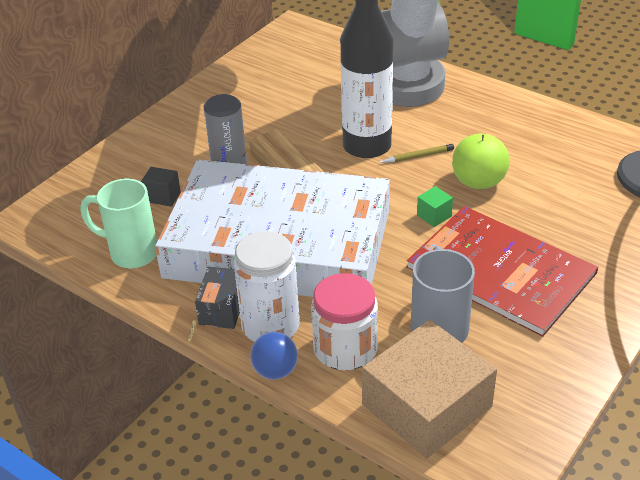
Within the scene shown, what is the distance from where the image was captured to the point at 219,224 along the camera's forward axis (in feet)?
4.35

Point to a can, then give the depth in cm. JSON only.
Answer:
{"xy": [225, 129], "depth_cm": 140.3}

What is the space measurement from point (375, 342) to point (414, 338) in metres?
0.07

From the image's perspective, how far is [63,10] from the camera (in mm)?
1473

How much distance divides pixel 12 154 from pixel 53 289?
286mm

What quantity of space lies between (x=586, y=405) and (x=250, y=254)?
42.8cm

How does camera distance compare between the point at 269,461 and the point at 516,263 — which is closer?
the point at 516,263

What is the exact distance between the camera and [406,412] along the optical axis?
3.584 feet

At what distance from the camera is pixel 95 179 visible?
1.50 meters

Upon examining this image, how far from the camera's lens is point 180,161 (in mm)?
1528

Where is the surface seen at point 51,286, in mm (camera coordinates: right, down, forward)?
(-452, 78, 1682)

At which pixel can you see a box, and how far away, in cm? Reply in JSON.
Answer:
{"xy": [218, 299], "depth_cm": 124.1}

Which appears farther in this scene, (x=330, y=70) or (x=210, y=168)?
(x=330, y=70)

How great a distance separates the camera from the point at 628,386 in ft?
6.80

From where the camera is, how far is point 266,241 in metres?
1.19

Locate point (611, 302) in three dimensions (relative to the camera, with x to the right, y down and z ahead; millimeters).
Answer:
(373, 80, 1277)

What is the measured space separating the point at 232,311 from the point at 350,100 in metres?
0.40

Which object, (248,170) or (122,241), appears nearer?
(122,241)

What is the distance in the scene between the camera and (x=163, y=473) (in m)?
1.95
